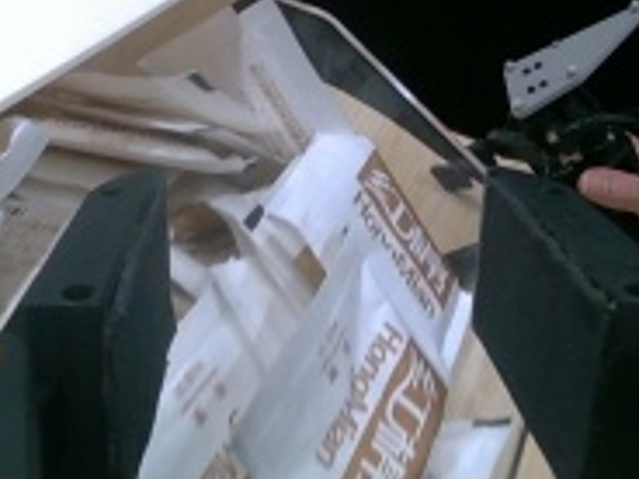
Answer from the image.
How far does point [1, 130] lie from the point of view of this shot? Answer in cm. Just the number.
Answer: 13.3
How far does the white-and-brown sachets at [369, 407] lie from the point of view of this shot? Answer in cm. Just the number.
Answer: 16.4
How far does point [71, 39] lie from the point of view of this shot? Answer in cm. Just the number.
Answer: 14.6
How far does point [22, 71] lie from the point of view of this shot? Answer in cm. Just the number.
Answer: 13.5
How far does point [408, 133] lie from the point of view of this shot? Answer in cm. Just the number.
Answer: 21.4
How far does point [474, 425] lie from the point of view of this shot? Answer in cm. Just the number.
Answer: 17.3
